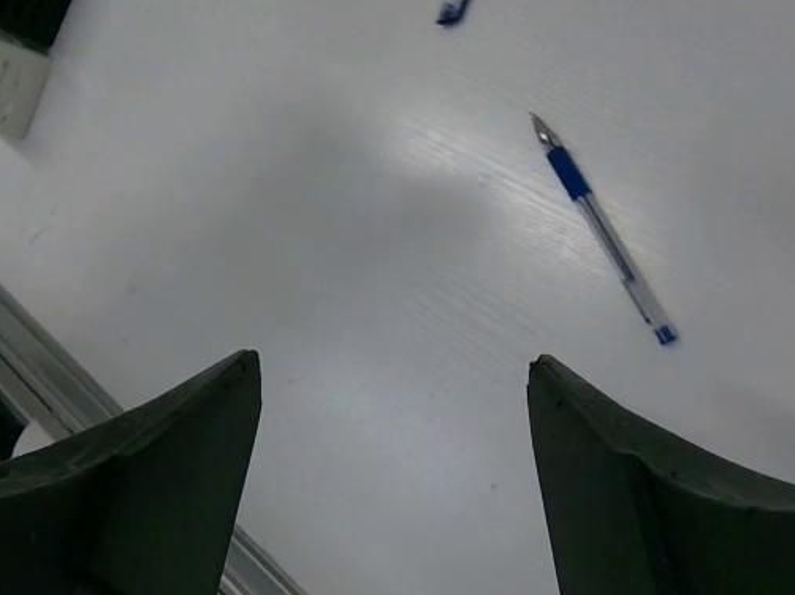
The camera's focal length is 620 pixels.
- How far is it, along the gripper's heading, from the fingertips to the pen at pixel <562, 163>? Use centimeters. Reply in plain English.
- Along where the gripper points, the separation between its tips and the pen at pixel <562, 163> is 17.4 centimeters.
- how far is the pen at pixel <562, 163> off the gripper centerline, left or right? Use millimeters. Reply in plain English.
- The TCP must translate sideways to align with the pen at pixel <562, 163>, by 80 millimeters right.
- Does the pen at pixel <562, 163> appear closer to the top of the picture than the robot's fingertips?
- Yes.
